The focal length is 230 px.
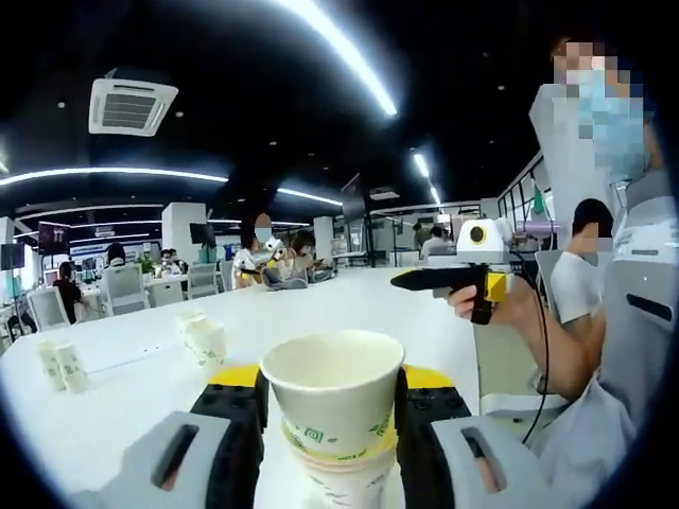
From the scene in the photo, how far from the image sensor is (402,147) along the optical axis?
3503mm

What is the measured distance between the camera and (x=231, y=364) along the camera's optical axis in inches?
13.41

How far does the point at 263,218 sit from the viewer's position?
1.519 m

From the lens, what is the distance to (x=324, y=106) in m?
2.275

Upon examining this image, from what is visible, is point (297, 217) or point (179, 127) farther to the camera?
point (297, 217)

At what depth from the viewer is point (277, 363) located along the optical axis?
108 millimetres

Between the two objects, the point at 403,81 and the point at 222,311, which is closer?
the point at 222,311

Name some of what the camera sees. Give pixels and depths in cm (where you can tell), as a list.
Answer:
- white worktop (127,392)
- small group (201,339): 27.6 cm

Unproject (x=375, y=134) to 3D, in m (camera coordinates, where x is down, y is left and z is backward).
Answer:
(-2.042, -0.563, -3.032)

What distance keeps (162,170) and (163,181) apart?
845 millimetres

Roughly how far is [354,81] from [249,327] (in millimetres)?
2547

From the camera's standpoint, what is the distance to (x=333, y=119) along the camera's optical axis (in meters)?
2.580

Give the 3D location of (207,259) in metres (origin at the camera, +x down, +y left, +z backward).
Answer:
(-0.102, 2.248, -3.366)

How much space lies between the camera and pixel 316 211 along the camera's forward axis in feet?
18.927

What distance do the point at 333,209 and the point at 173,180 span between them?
4.065 meters

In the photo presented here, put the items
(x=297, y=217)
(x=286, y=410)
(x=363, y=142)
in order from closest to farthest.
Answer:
1. (x=286, y=410)
2. (x=363, y=142)
3. (x=297, y=217)

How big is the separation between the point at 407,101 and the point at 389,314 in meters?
2.825

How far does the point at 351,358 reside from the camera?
126 mm
